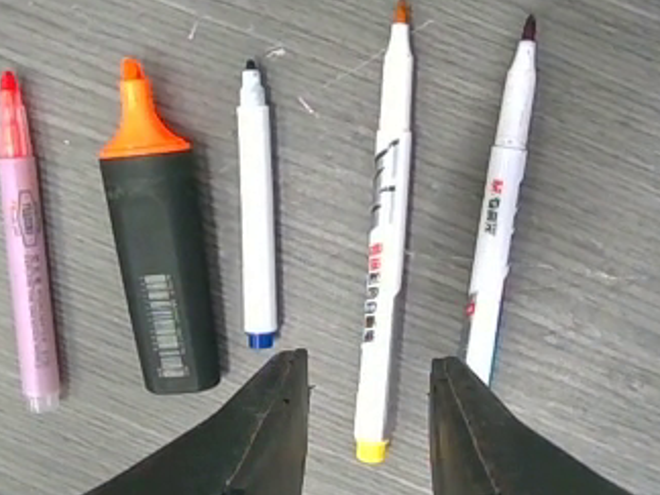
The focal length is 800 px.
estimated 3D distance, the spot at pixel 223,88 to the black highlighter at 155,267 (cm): 6
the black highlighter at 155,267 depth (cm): 24
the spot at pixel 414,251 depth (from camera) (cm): 24
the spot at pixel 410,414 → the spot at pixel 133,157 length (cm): 11
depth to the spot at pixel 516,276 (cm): 23
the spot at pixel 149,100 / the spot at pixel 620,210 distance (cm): 14
